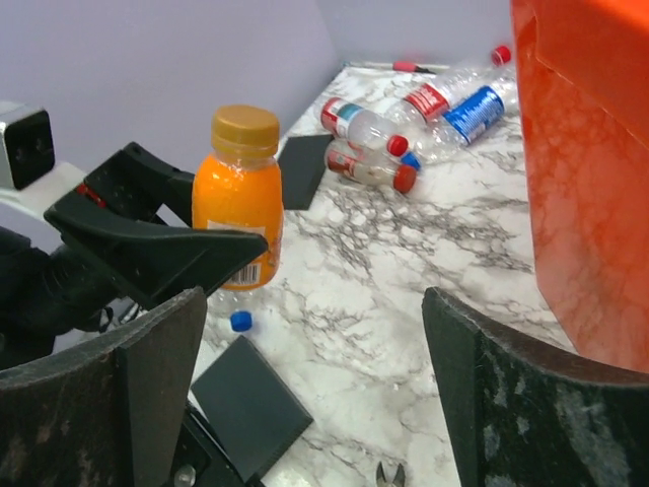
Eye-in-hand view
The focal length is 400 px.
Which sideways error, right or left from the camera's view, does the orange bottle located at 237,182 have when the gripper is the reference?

left

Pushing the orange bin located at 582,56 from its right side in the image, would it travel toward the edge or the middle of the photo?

the middle

